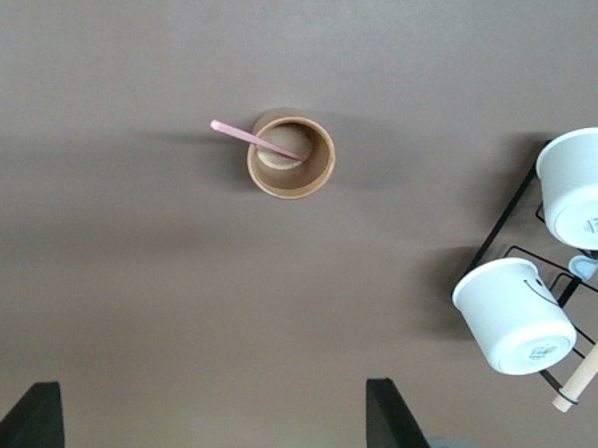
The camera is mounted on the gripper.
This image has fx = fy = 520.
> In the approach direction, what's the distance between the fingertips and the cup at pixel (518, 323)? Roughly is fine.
31 centimeters.
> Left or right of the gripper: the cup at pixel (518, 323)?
Right.
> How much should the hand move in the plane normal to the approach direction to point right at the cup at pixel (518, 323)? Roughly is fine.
27 centimeters right and 10 centimeters down.
